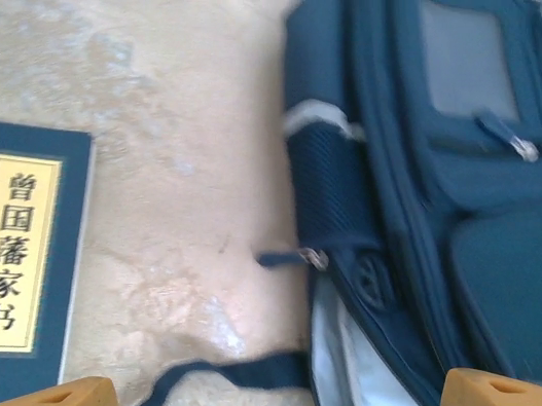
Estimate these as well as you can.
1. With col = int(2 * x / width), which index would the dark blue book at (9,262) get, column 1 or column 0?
Column 0
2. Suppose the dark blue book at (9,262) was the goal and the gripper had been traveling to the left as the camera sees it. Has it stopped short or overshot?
Stopped short
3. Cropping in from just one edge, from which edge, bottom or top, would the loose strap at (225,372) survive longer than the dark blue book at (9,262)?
Top
